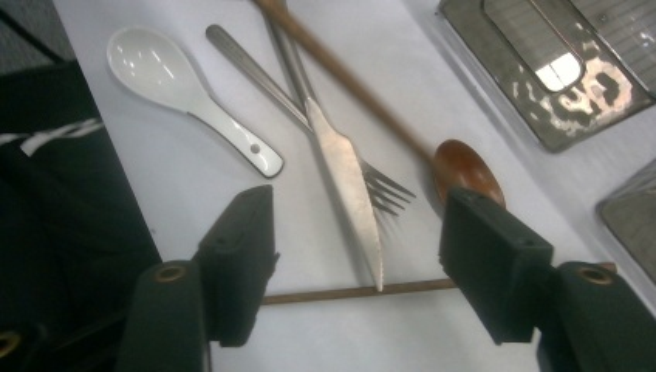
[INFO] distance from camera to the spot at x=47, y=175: 24 cm
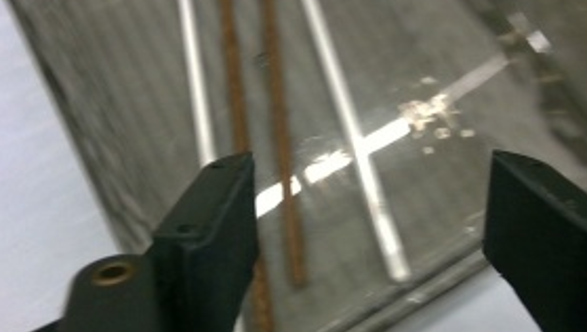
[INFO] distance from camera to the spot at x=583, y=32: 18 cm
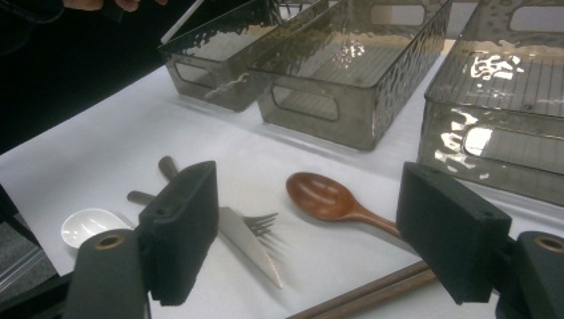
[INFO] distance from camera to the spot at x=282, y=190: 28 cm
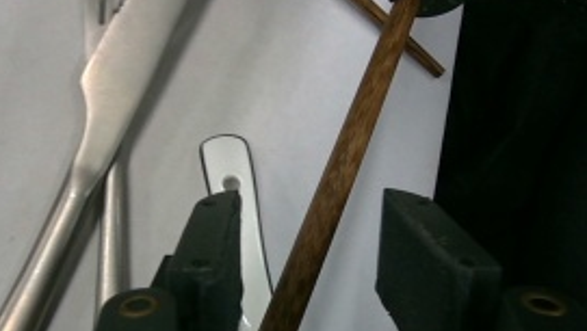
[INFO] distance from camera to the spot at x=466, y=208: 24 cm
